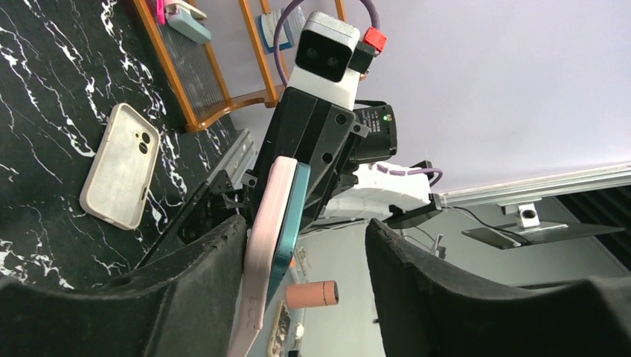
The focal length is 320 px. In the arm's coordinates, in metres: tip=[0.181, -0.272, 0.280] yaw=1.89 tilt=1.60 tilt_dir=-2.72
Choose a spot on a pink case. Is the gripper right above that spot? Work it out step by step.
Pink case: pixel (260, 253)
Going straight down, the gripper lands at: (300, 220)
Offset right in the image ~ -0.009 m
Offset up in the image ~ -0.020 m
Image right, in the arm's axes = (cos(yaw), sin(yaw)) = (cos(1.89), sin(1.89)) = (-0.314, 0.949)
Image up, in the arm's axes = (-sin(yaw), cos(yaw)) = (-0.949, -0.314)
Move = offset right * image right + offset up * image up = -0.009 * (-0.314, 0.949) + (-0.020) * (-0.949, -0.314) = (0.022, -0.002) m
Target = tip + move = (0.181, -0.272) + (0.022, -0.002) = (0.203, -0.274) m
Distance to move = sqrt(0.022**2 + (-0.002)**2) = 0.022 m
Lined up (within 0.02 m)? 0.022 >= 0.02, so no
